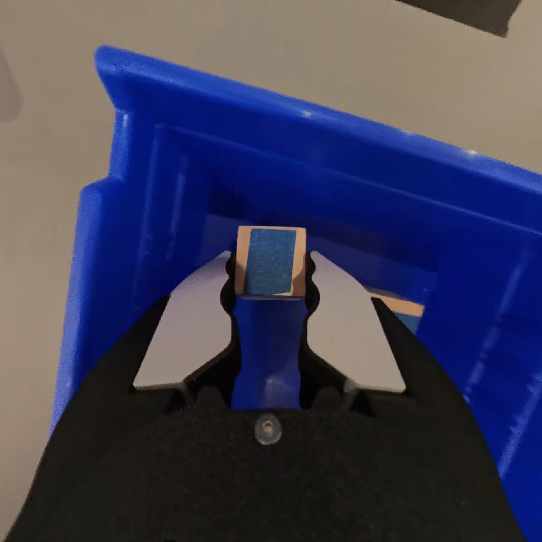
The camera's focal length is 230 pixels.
1. Tell me the distance from the viewpoint to the wooden cube at (271, 261). Report lengths in cm. Answer in a sentence.
The camera is separated from the wooden cube at (271, 261) by 11.9 cm.
2. closer to camera: the surface at (122, 23) or the blue bin at (181, 141)? Answer in a sentence.
Of the surface at (122, 23) and the blue bin at (181, 141), the camera is closer to the blue bin at (181, 141).
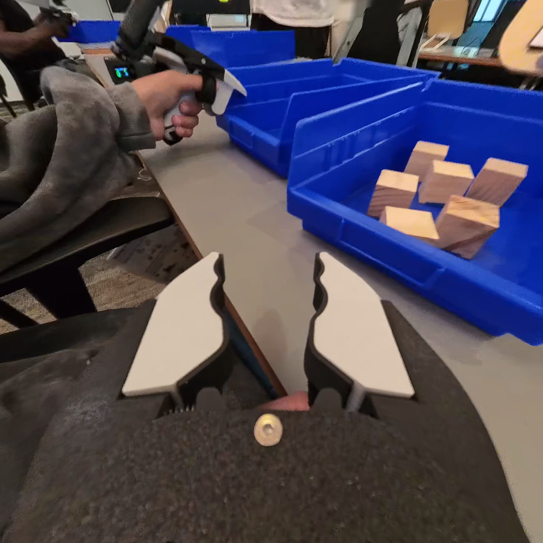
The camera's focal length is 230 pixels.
3. Tell me the distance from the viewpoint to the tabletop at (234, 204). Report lengths in cm. Answer in a sentence.
The camera is separated from the tabletop at (234, 204) by 29.0 cm.
4. closer to camera: the surface at (81, 67) or the surface at (25, 31)? Answer in a sentence.
Of the surface at (81, 67) and the surface at (25, 31), the camera is closer to the surface at (25, 31).
